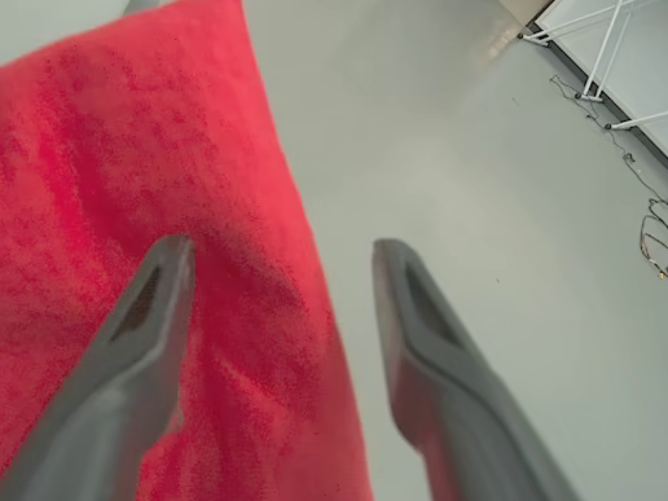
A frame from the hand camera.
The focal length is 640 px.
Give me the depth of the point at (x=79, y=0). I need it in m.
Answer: Roughly 0.749 m.
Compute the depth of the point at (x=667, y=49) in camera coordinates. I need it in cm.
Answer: Roughly 302.9 cm.
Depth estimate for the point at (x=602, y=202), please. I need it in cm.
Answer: Roughly 252.4 cm.
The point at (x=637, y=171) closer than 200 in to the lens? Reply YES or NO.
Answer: YES.
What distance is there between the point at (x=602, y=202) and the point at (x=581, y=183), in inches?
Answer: Roughly 4.2 in.
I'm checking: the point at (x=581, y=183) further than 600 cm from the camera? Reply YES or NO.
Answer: NO.
